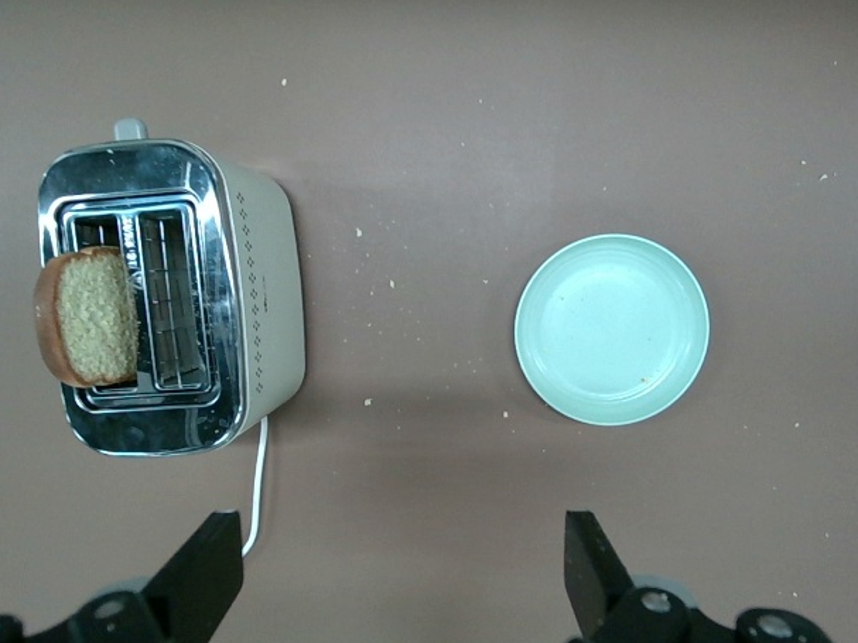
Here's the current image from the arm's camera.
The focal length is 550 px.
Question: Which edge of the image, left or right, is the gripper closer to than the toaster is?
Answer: right

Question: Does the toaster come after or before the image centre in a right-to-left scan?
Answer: after

